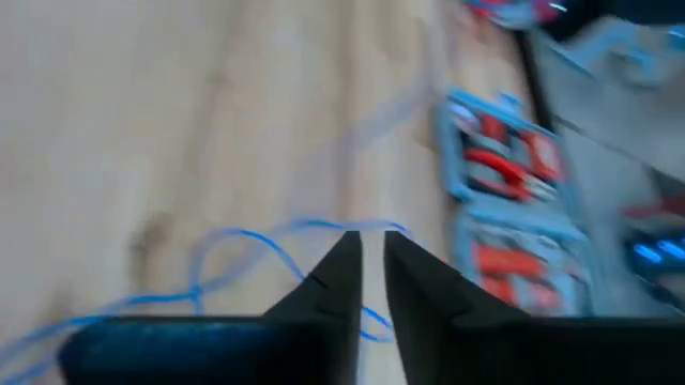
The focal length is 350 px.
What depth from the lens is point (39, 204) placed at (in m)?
0.178

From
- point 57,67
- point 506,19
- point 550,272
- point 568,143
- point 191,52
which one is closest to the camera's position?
point 57,67

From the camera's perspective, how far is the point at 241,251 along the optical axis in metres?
0.220

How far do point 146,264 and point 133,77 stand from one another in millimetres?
124

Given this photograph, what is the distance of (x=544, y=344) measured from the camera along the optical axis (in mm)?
35

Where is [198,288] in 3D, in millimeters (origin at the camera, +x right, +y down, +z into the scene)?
(-84, 57, 201)

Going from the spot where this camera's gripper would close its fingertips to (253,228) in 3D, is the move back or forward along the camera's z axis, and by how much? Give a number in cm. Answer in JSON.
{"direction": "forward", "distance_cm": 12.1}

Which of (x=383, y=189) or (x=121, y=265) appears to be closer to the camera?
(x=121, y=265)

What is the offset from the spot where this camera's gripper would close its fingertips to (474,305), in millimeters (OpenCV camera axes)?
(13, 2, -48)

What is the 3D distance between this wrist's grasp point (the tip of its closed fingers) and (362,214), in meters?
0.169

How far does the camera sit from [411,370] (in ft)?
0.257

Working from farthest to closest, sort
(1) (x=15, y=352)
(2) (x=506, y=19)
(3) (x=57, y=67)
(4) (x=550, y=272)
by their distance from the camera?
(2) (x=506, y=19)
(4) (x=550, y=272)
(3) (x=57, y=67)
(1) (x=15, y=352)

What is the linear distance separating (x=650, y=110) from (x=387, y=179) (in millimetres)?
4710

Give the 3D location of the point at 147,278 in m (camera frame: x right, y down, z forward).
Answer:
(-0.109, 0.049, 0.190)

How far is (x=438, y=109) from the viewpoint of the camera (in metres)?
0.373

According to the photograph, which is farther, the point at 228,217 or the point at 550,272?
the point at 550,272

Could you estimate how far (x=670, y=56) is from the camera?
12.346 feet

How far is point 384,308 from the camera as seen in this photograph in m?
0.259

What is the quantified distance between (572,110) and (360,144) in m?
3.049

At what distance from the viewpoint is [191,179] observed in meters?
0.221

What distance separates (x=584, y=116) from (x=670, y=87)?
2519mm

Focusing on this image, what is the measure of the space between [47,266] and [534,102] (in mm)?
561

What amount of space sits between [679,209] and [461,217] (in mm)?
3263

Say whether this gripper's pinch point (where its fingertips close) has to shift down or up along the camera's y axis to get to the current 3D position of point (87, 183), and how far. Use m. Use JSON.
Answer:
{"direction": "up", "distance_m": 0.023}

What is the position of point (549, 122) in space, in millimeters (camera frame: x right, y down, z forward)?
(286, -94, 469)

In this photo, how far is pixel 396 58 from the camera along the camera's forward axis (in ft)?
1.229

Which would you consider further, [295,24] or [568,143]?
[568,143]
